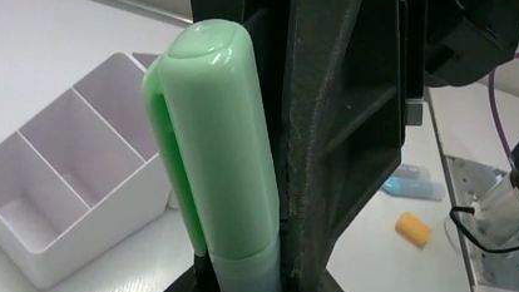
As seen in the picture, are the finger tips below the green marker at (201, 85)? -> yes
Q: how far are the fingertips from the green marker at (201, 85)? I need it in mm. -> 80
